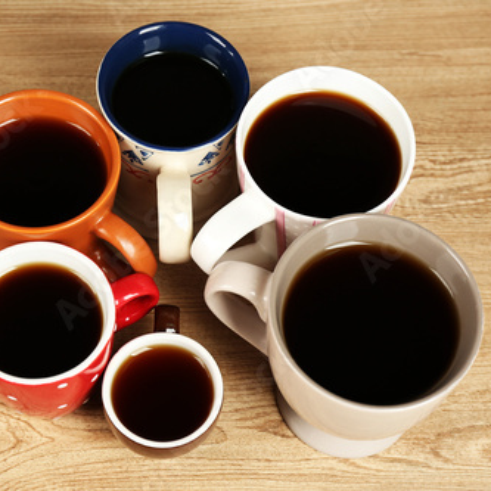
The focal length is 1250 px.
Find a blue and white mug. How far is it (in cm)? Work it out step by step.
Pixel: (173, 170)
Endpoints: (173, 22), (173, 261)
Apparent span = 261 − 22 = 239 px
Real span ≈ 12.5 cm
Distance from the camera = focal length × real span ÷ apparent span = 1250 × 12.5 ÷ 239 = 65.4 cm
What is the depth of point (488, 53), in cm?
74.5
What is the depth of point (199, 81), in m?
0.67
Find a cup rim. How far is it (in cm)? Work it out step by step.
Pixel: (316, 385)
Endpoints: (272, 273), (474, 360)
Apparent span = √((474 − 272)² + (360 − 273)²) = 220 px
Real span ≈ 9.5 cm
Distance from the camera = focal length × real span ÷ apparent span = 1250 × 9.5 ÷ 220 = 54.0 cm
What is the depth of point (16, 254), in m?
0.61
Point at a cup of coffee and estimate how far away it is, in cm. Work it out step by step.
Pixel: (356, 329)
Endpoints: (208, 305), (479, 341)
Apparent span = √((479 − 208)² + (341 − 305)²) = 273 px
Real span ≈ 12.7 cm
Distance from the camera = focal length × real span ÷ apparent span = 1250 × 12.7 ÷ 273 = 58.2 cm
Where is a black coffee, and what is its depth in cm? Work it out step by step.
Pixel: (370, 325)
Endpoints: (288, 295), (453, 354)
Apparent span = √((453 − 288)² + (354 − 295)²) = 175 px
Real span ≈ 8.1 cm
Distance from the camera = focal length × real span ÷ apparent span = 1250 × 8.1 ÷ 175 = 57.9 cm
